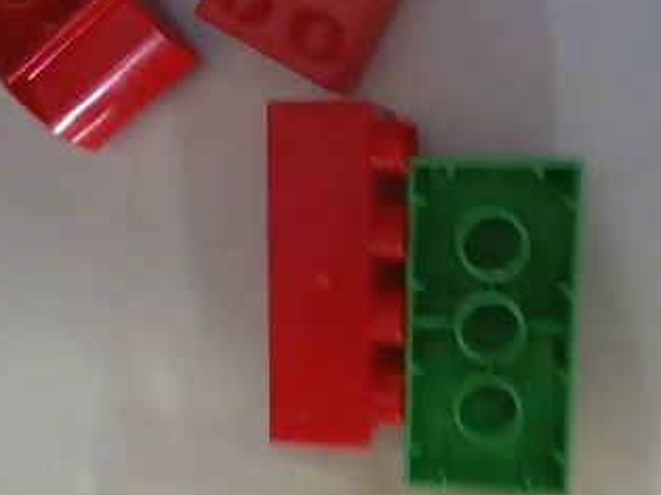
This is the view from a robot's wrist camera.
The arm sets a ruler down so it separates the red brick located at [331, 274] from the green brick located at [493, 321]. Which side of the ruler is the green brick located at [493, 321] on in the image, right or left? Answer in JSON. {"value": "right"}
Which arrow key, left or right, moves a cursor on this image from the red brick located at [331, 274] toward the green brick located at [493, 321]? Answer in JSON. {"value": "right"}
